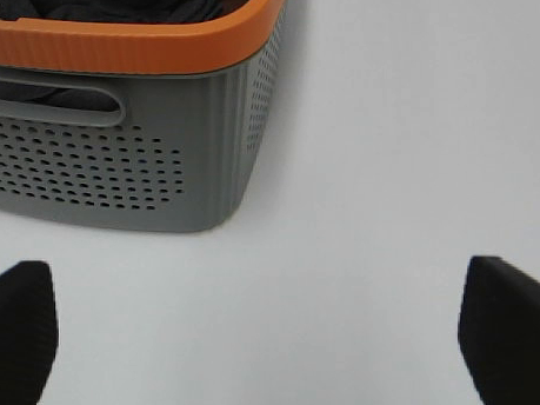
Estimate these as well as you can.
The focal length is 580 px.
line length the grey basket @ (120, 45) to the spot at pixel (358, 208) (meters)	0.244
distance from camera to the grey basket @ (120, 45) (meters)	0.264
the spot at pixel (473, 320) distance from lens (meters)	0.119
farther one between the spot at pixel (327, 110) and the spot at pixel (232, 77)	spot at pixel (327, 110)
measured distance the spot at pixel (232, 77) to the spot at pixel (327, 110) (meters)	0.223
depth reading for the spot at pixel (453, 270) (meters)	0.423
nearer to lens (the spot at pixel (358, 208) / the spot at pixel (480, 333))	spot at pixel (480, 333)
